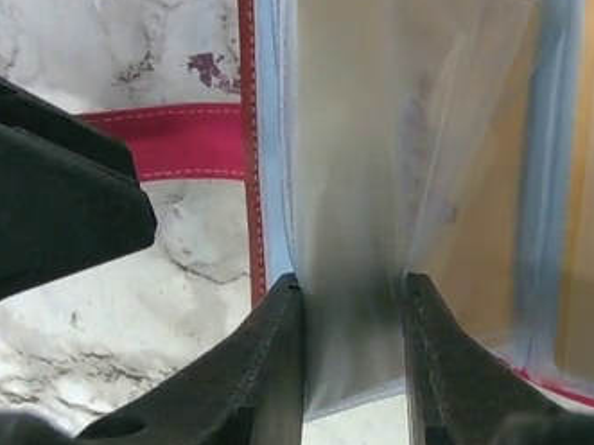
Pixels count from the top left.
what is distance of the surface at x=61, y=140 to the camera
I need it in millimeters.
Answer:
approximately 161 mm
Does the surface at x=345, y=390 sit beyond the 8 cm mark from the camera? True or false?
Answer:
true
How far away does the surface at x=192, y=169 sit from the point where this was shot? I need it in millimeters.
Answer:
approximately 203 mm
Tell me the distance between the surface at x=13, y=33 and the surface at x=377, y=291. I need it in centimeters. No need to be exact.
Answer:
approximately 15 cm
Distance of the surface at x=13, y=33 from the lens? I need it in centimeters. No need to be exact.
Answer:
approximately 22 cm
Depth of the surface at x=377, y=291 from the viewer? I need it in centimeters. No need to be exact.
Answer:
approximately 14 cm
